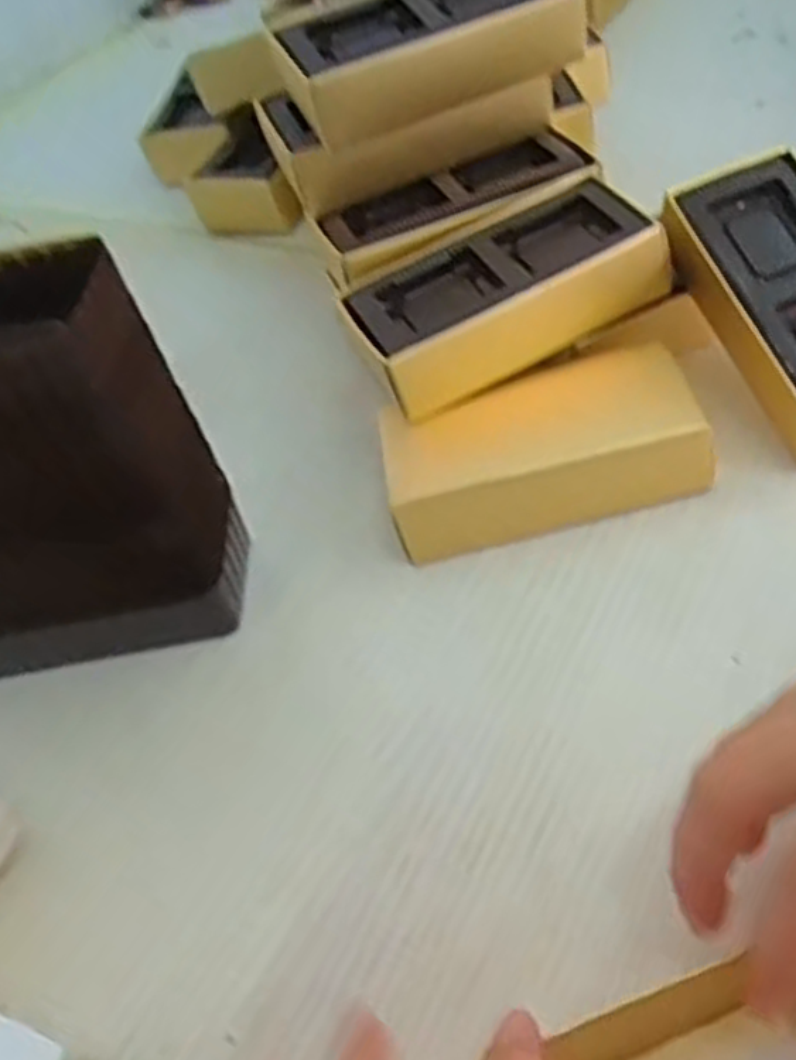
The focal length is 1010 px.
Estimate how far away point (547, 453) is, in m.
0.358
